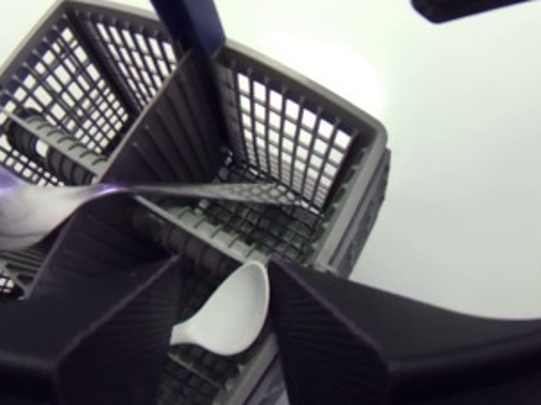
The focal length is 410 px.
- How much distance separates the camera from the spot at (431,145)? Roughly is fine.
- 10 inches
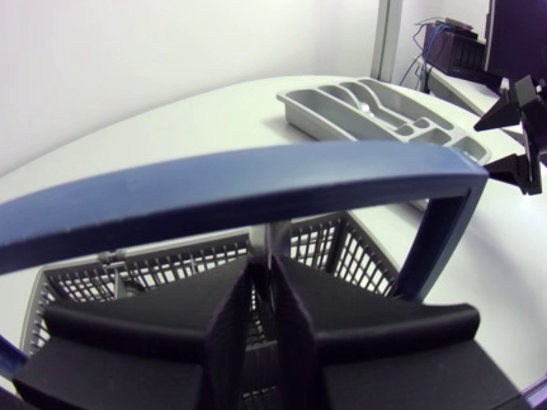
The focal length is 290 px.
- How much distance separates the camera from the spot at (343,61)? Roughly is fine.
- 40 inches
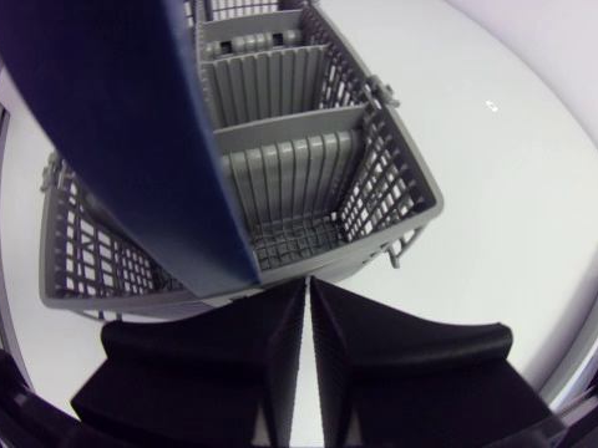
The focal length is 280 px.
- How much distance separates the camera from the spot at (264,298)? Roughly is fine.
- 3 inches
